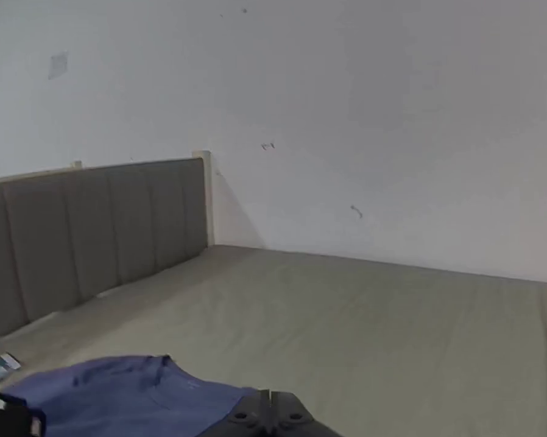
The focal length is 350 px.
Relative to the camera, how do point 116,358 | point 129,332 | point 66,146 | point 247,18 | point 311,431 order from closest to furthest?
1. point 311,431
2. point 116,358
3. point 129,332
4. point 247,18
5. point 66,146

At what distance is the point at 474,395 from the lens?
44.3 centimetres

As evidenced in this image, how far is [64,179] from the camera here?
30.17 inches

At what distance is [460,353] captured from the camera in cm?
56.6

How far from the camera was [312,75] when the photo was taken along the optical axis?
3.729 feet

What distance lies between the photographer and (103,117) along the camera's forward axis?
1.60 m

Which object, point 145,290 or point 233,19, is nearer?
point 145,290

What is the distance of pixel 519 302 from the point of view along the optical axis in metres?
0.76

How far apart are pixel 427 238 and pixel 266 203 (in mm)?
591

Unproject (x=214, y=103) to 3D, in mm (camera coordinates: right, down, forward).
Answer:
(-229, -459, 1317)

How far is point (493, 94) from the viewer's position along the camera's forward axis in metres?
0.90

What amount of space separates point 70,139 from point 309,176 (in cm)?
142.6

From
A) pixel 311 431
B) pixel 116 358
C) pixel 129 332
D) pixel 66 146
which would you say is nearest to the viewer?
pixel 311 431

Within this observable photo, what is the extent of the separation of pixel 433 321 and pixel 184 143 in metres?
1.16

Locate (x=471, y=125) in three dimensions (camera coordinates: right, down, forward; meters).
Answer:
(0.611, -0.298, 0.945)

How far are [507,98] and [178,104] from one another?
1.23 meters

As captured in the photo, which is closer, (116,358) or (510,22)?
(116,358)

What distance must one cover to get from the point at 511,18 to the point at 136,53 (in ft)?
4.98

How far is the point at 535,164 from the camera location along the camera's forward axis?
0.87 metres

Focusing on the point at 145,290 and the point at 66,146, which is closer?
the point at 145,290

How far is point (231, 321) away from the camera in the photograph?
2.390 ft

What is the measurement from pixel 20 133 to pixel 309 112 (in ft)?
6.98

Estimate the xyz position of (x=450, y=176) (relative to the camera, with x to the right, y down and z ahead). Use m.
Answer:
(0.556, -0.140, 1.003)
